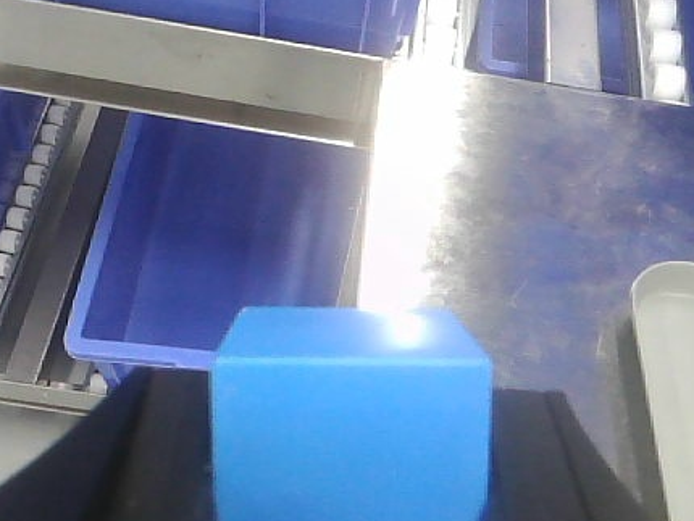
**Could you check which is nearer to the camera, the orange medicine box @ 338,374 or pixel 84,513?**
no orange medicine box in this image

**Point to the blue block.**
349,462

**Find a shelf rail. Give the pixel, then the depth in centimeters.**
108,57, 55.1 cm

